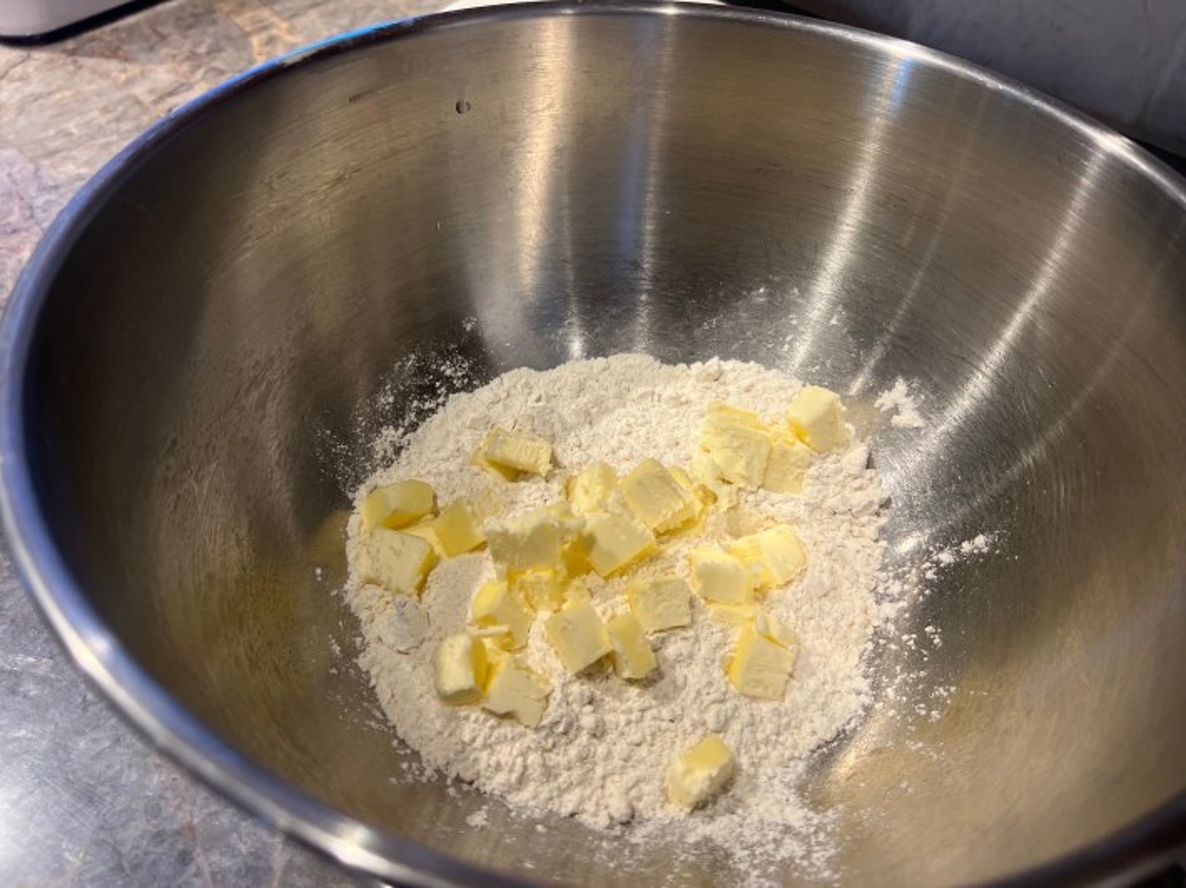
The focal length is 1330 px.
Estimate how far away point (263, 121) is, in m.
0.30
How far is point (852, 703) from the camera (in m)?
0.30
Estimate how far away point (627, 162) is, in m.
0.35
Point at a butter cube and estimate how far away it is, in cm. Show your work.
Pixel: (530, 539)
Edge pixels: (490, 549), (580, 528)
Apparent size = sqrt((580 - 490)**2 + (549 - 528)**2) = 92 px
True size ~ 2.1 cm
Distance from the camera = focal length * true size / apparent size = 1330 * 2.1 / 92 = 30.4 cm
